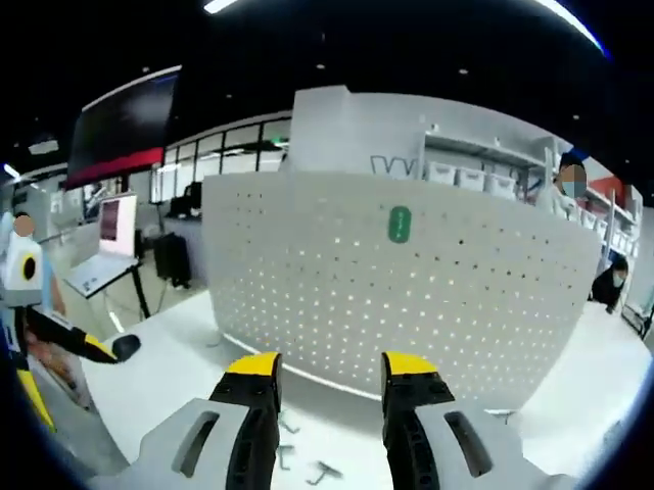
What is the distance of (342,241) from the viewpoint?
0.282 metres

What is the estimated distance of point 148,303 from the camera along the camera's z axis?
5.541 feet

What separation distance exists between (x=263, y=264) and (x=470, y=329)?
1.090 feet

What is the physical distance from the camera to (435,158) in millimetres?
2181

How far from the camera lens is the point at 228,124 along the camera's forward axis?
3.543m

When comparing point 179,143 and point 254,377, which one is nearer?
point 254,377

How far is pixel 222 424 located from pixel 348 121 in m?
2.959

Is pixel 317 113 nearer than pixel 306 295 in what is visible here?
No

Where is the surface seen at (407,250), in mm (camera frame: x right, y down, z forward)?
(93, -3, 252)

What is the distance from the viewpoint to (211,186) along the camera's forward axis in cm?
35.8

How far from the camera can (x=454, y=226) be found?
22.3cm

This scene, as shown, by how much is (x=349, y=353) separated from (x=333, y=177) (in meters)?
0.268

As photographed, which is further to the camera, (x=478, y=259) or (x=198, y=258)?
(x=198, y=258)

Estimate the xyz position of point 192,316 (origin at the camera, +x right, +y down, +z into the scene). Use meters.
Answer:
(-0.392, 0.181, 0.505)

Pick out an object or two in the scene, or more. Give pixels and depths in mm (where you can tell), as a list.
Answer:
- laptop [102,255]
- plate [409,306]: 268 mm
- green hook [400,225]: 248 mm

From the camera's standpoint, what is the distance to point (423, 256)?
246 mm

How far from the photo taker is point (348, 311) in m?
0.305

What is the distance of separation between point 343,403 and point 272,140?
4022 mm
